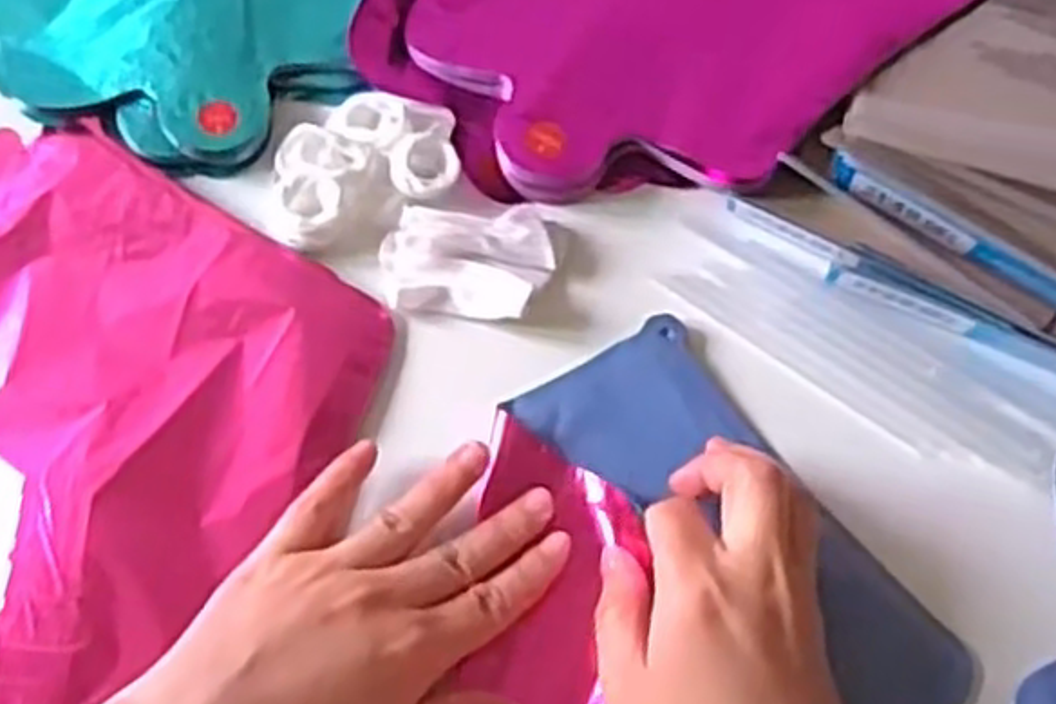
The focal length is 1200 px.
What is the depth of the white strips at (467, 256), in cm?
45.3
